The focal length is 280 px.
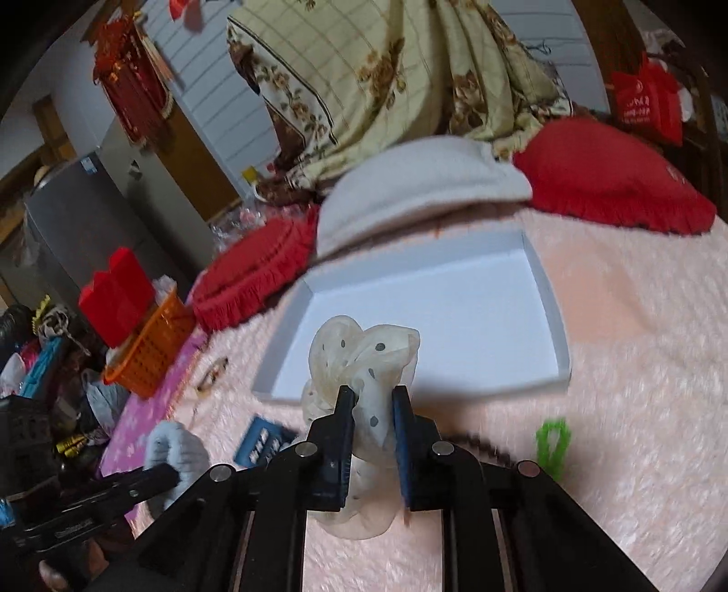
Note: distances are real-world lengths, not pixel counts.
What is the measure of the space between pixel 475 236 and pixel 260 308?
400 millimetres

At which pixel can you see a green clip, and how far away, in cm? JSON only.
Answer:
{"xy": [553, 439], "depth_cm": 16.5}

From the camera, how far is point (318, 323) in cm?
39.8

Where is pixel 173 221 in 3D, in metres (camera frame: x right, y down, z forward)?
(-1.213, -0.641, 1.374)

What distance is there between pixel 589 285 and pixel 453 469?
28.1 cm

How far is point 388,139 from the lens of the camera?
0.72 m

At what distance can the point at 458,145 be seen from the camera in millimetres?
417

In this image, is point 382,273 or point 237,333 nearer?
point 382,273

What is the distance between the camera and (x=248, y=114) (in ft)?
3.00

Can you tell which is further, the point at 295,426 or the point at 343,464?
the point at 295,426

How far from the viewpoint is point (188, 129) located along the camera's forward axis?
93.4 centimetres

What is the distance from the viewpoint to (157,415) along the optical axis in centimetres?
45.6

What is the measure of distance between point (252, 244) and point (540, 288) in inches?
21.07

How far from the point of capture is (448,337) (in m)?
0.28

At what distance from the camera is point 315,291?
450mm

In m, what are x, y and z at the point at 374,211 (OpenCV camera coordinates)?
(0.013, -0.181, 0.431)

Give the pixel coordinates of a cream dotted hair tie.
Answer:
(364, 355)

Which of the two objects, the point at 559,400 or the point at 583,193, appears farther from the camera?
the point at 583,193

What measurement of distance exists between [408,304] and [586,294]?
21.1 cm
